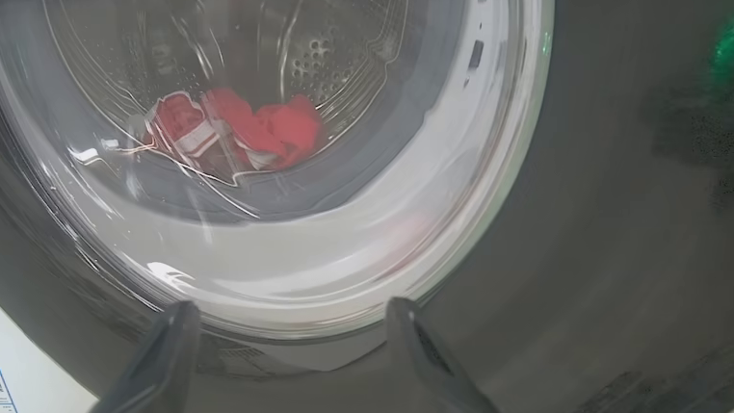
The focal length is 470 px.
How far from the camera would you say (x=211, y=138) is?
0.442m

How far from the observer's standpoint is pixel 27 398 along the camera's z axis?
456 mm

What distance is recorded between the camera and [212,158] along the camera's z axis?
1.447 ft

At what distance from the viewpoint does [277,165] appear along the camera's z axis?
0.446 m
